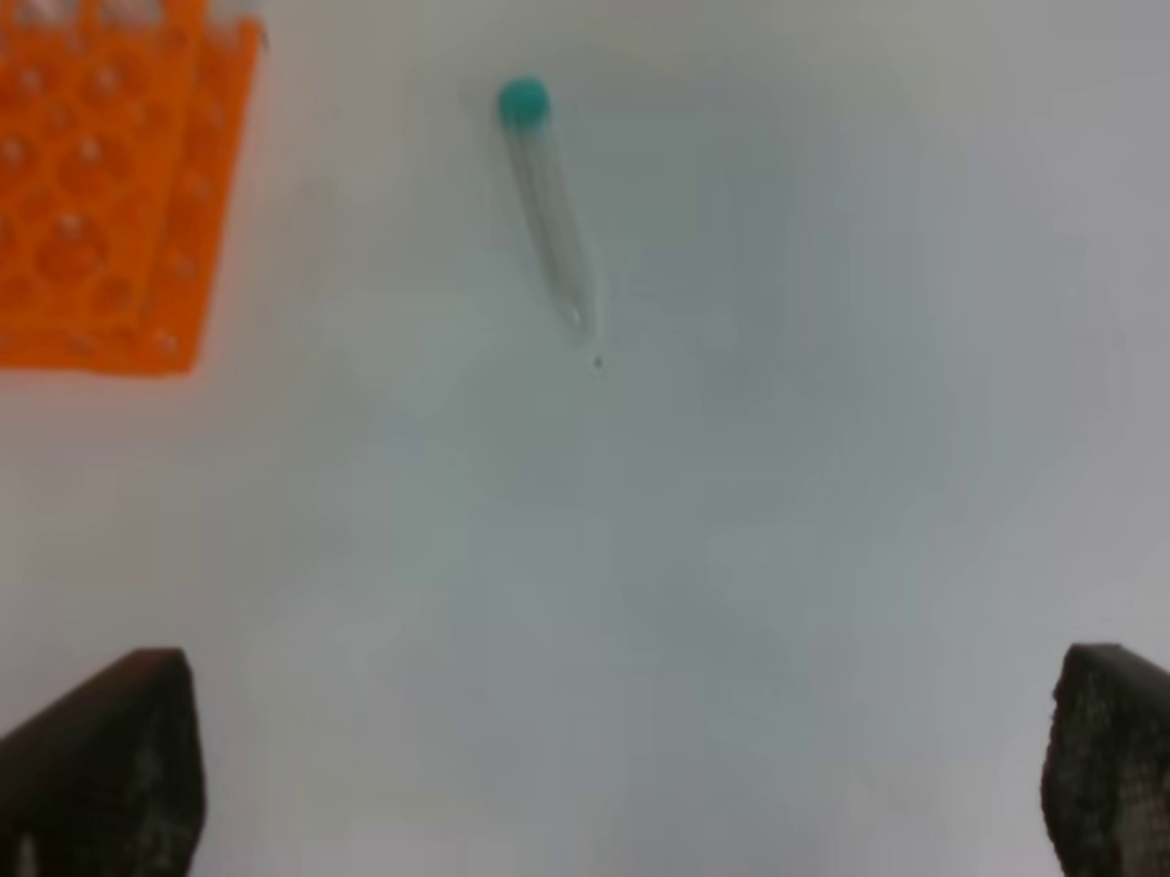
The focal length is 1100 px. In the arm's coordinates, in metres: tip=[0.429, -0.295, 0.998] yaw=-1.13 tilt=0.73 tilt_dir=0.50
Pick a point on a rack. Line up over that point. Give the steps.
Rack: pixel (101, 203)
Going straight down, the gripper lands at: (638, 802)
Offset right in the image: about -0.191 m
Offset up in the image: about 0.212 m
Image right, in the arm's axes = (cos(yaw), sin(yaw)) = (cos(-1.13), sin(-1.13)) = (0.427, -0.904)
Image up, in the arm's axes = (-sin(yaw), cos(yaw)) = (0.904, 0.427)
Move = offset right * image right + offset up * image up = -0.191 * (0.427, -0.904) + 0.212 * (0.904, 0.427) = (0.110, 0.263) m
Target = tip + move = (0.429, -0.295) + (0.110, 0.263) = (0.539, -0.032) m
Length of the move = sqrt(0.110^2 + 0.263^2) = 0.285 m
Already lined up (within 0.02 m)? 0.285 >= 0.02, so no
